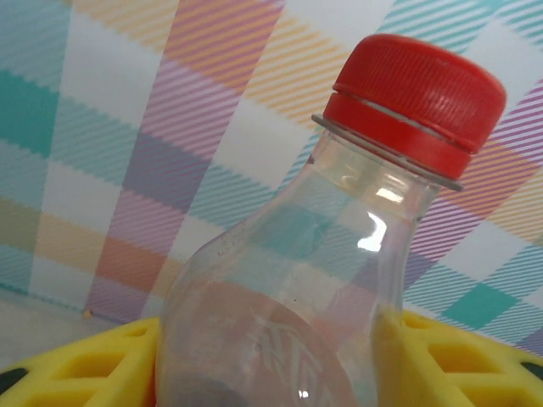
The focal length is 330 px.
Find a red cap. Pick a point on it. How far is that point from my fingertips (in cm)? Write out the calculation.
Where the fingertips would meet: at (269, 330), depth: about 9.3 cm
Red cap: at (411, 89), depth: about 5.8 cm
Ahead = object depth - fingertip depth = 5.8 - 9.3 = -3.5 cm
Right of the fingertips: about 2.4 cm
Down from the fingertips: about -5.5 cm
Straight-line distance = sqrt(ahead^2 + right^2 + down^2) = sqrt((-3.5)^2 + 2.4^2 + (-5.5)^2) = 6.9 cm
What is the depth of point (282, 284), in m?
0.06
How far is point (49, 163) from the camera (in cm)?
39.8
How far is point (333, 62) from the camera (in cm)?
32.9
